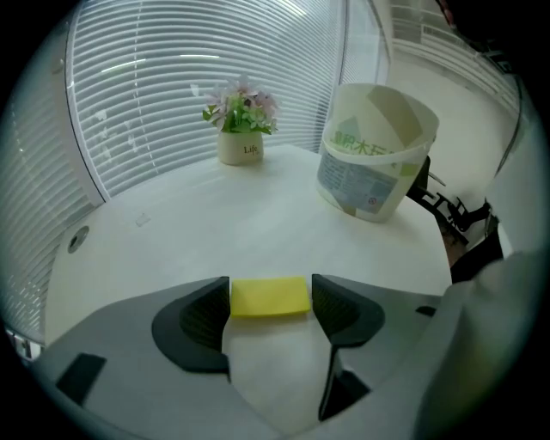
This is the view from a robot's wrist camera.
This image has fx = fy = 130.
[request] From this vantage point, how far off is the container at <370, 163>?
[reply] Somewhere near 13.5 centimeters.
[request] What distance separates the small flower pot at <240, 148> from the camera?
[reply] Estimated at 27.8 centimeters.
[request] Estimate how far from the lens point <354, 204> is.
[reply] It's roughly 18.2 centimeters from the lens.
[request] Judge whether the yellow block at <270, 296> lies more than 16 centimeters away from the camera. True or false?
[reply] false
[request] Camera distance of point <238, 318>?
[reply] Estimated at 8.6 centimeters.
[request] Calculate the distance from the small flower pot at <240, 148> to the yellow block at <270, 296>.
[reply] I'd say 30.3 centimeters.
[request] the depth at point <189, 235>?
[reply] That's 14.1 centimeters.
[request] Estimate the camera's range to point <292, 274>.
[reply] Around 11.9 centimeters.
